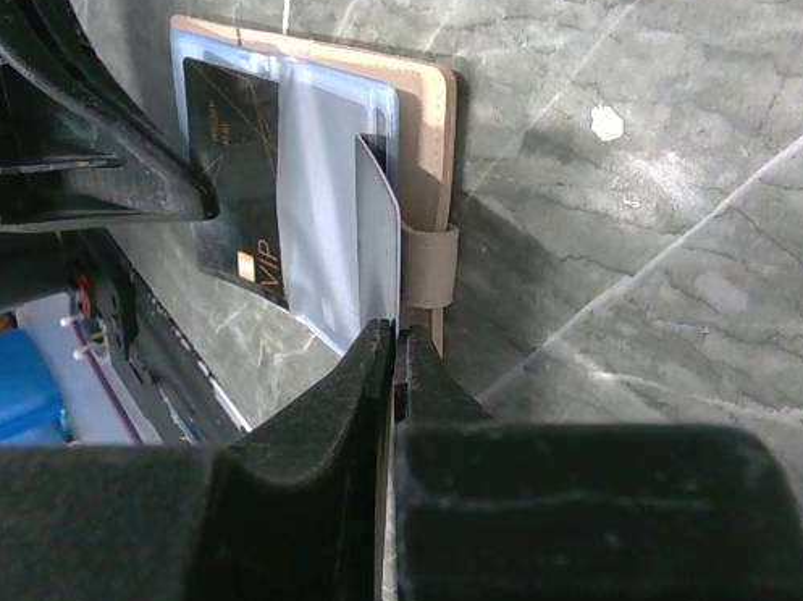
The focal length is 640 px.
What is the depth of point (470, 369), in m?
0.181
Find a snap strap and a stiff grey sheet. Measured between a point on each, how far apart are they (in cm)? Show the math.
Snap strap: at (433, 262), depth ≈ 16.6 cm
Stiff grey sheet: at (374, 239), depth ≈ 17.0 cm
Gap in the image plane ≈ 1.7 cm
Depth gap = 17.0 − 16.6 = 0.4 cm
Total distance = √(gap in the image plane² + depth gap²) = √(1.7² + 0.4²) = 1.7 cm
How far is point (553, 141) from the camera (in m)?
0.140
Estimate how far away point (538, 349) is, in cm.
16.0
